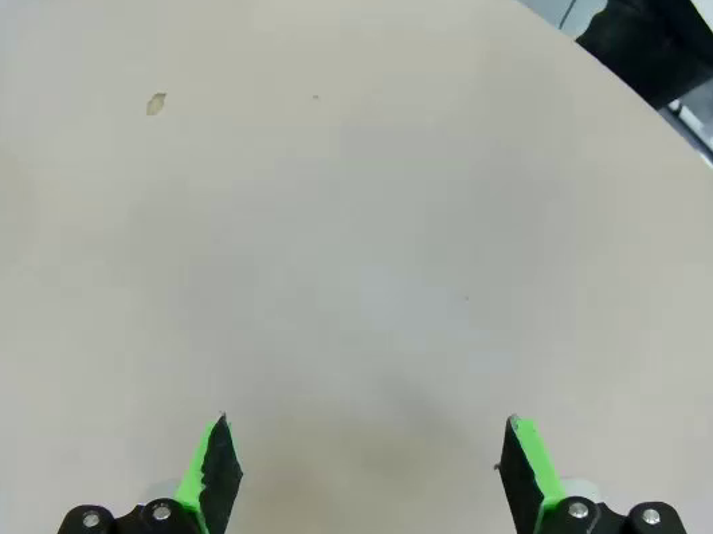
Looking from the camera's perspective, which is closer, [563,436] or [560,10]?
[563,436]

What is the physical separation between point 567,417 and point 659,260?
129 mm

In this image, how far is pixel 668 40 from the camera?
0.549m

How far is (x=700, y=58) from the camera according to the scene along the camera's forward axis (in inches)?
20.82

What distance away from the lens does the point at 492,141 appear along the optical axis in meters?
0.289

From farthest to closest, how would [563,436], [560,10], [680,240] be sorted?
[560,10] > [680,240] > [563,436]

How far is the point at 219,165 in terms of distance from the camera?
10.39 inches

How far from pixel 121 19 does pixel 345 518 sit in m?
0.343

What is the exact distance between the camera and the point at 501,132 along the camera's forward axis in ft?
0.957

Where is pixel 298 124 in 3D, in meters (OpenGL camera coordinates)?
(-0.034, 0.083, -0.275)

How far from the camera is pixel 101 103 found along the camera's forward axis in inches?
10.37

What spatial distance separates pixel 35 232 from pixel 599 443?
0.359m

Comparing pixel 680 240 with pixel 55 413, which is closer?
pixel 55 413

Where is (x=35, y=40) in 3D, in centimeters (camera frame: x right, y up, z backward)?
(-22.8, 16.3, -26.7)

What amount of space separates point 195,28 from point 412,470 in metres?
0.299

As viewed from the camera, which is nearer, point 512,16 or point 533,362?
point 533,362

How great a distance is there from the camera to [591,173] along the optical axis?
0.968ft

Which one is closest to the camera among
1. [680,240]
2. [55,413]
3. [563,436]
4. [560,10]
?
[55,413]

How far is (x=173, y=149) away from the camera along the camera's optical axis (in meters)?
0.263

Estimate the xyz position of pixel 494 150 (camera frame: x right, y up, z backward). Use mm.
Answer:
(85, 72, -288)

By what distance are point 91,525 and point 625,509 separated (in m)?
0.300

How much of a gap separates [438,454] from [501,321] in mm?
82

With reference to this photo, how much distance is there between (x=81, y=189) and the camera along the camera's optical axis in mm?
251
